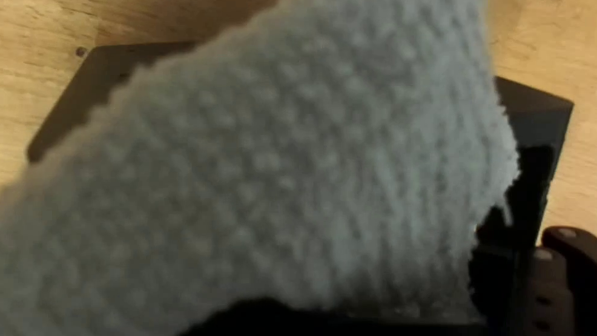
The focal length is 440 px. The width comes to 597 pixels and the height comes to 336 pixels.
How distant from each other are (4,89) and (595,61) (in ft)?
1.101

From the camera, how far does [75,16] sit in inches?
7.57

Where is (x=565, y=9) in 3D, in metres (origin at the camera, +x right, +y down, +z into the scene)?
(0.154, -0.092, 0.268)

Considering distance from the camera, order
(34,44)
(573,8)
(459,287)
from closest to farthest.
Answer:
(459,287) < (34,44) < (573,8)

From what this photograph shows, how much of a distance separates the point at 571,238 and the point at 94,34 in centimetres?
19.9

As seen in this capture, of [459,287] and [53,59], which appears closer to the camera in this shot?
[459,287]

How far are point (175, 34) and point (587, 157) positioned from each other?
0.289 m

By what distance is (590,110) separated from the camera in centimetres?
30.6

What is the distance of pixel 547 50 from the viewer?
27.6 centimetres

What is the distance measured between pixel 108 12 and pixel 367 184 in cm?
17.2

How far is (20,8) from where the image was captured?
185 mm

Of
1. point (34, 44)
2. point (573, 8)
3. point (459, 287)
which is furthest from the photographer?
point (573, 8)

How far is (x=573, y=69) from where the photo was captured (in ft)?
0.946

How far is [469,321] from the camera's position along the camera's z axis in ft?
0.289

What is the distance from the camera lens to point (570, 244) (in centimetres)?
12.1

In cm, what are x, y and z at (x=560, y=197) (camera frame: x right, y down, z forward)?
(18.6, 2.1, 33.2)

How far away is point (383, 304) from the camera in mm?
80

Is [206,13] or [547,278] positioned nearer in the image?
[547,278]

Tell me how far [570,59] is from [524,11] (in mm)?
51

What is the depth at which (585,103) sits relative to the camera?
30.3cm

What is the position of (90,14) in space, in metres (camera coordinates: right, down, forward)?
(-0.094, -0.069, 0.194)

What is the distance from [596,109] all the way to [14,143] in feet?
1.147

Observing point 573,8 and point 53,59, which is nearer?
point 53,59
